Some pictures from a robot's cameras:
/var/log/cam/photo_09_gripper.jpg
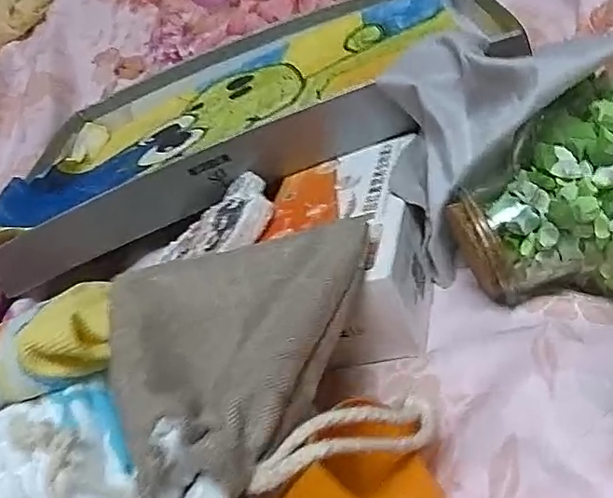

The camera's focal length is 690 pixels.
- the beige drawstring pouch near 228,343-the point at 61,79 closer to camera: beige drawstring pouch near 228,343
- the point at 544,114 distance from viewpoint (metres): 0.282
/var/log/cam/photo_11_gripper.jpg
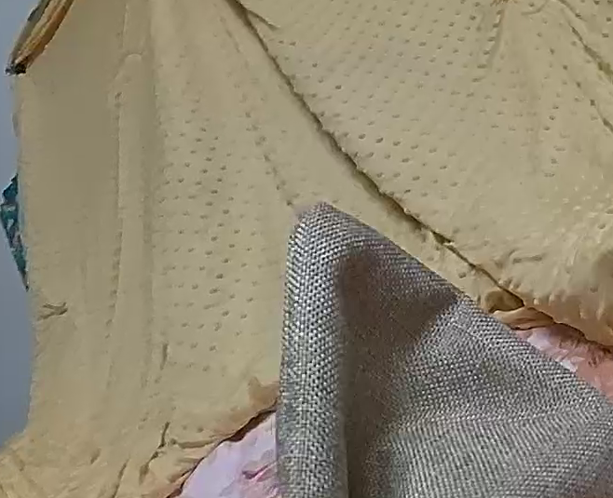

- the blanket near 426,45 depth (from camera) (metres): 0.846
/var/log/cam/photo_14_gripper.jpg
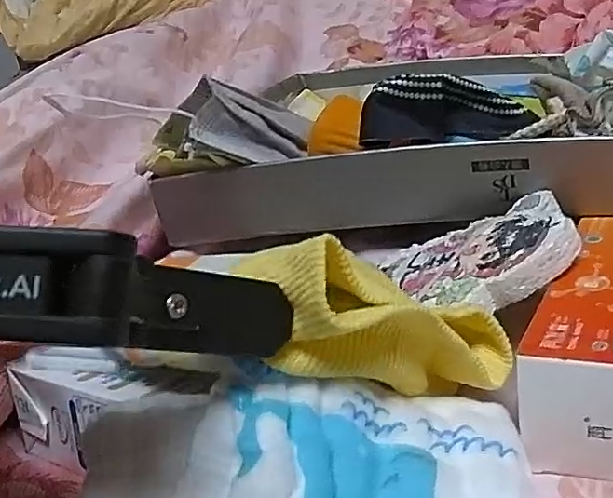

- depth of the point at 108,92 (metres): 0.459
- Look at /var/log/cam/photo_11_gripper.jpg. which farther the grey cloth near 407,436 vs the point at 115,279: point at 115,279
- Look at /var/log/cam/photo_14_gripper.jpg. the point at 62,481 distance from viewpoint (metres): 0.218
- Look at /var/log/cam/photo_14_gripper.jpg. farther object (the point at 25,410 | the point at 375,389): point at 25,410
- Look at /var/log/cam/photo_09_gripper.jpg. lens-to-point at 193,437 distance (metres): 0.196
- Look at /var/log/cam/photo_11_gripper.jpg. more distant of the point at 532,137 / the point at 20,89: point at 20,89
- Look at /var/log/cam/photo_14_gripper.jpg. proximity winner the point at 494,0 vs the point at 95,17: point at 494,0
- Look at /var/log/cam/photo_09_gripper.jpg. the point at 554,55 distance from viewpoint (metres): 0.274
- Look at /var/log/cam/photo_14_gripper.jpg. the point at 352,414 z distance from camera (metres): 0.177
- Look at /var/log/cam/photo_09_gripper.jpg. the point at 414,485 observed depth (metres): 0.201
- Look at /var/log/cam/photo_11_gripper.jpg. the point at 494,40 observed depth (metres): 0.824
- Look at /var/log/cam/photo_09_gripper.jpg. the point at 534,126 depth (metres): 0.281
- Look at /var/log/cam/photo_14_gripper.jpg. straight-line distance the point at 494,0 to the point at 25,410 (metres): 0.539
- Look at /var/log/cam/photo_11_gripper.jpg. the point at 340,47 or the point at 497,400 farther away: point at 340,47
